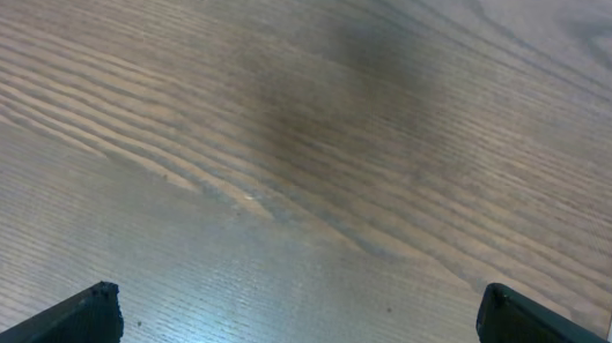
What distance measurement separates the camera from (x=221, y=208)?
0.286 metres

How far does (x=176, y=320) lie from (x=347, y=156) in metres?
0.178

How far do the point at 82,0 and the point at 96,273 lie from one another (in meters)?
0.225

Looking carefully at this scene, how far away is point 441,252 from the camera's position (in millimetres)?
293

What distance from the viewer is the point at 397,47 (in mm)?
323

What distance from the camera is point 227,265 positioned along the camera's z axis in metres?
0.278

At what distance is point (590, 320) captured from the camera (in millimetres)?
293

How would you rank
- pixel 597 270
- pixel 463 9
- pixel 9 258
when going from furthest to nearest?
pixel 463 9
pixel 597 270
pixel 9 258

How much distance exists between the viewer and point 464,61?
1.069 ft

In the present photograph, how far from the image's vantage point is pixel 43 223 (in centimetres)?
27.3

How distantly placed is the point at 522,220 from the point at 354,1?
23.0 cm

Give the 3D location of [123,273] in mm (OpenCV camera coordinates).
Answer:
(-135, 75, 271)

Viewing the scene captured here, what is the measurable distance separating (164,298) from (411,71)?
0.267 meters

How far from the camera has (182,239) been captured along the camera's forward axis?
27.9 cm

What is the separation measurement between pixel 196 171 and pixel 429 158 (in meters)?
0.186

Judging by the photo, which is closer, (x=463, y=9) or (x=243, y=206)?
(x=243, y=206)

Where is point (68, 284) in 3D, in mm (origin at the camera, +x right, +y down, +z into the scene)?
(-173, 83, 266)

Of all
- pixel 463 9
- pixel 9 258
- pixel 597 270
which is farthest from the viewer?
pixel 463 9

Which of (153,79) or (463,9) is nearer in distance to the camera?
(153,79)

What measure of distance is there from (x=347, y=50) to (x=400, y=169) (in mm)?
110

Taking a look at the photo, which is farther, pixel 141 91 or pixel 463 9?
pixel 463 9

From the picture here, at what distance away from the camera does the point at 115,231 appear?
27.6cm

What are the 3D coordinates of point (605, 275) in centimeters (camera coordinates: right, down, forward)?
(23.6, 8.2, 30.0)
